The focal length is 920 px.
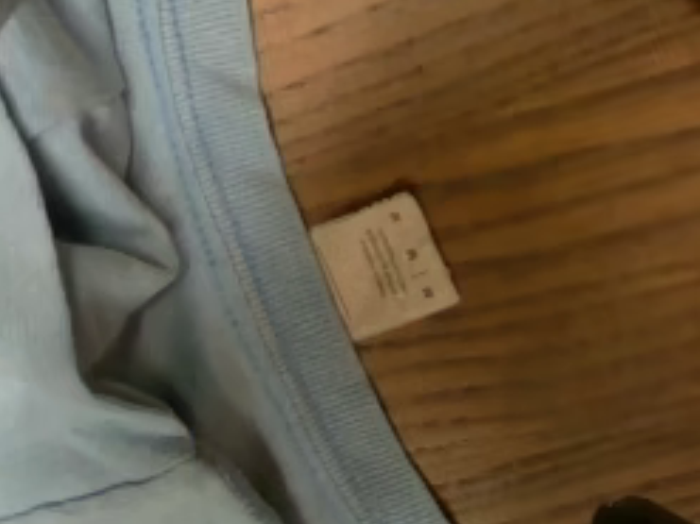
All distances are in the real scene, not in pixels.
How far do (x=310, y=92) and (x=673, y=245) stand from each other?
0.260 ft

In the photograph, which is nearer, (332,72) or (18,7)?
(18,7)

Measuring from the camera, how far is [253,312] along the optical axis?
0.670ft

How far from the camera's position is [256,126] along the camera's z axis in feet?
0.64

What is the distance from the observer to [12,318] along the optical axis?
0.559 ft

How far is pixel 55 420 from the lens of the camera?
0.18m

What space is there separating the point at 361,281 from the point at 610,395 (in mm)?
57

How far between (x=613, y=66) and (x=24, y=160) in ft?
0.38

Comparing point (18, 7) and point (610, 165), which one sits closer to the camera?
point (18, 7)

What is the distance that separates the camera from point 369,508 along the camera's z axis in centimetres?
21.4

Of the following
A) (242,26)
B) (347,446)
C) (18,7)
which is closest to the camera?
(18,7)

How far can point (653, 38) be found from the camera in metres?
0.19

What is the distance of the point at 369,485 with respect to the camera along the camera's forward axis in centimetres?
21.3

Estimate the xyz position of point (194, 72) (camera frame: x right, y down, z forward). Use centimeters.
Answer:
(-3.4, -4.1, 19.2)

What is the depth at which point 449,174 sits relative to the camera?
19.7 centimetres

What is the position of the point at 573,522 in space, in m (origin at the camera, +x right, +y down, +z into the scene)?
(0.047, 0.056, 0.214)

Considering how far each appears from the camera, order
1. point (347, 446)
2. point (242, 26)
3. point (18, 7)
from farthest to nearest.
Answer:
point (347, 446) → point (242, 26) → point (18, 7)

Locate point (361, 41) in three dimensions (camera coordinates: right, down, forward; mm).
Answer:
(2, -46, 191)

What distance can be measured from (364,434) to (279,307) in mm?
34

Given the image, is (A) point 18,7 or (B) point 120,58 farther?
(B) point 120,58

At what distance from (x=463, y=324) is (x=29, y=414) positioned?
0.304ft

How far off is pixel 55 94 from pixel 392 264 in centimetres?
7.9

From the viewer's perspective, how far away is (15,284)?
17.0 centimetres
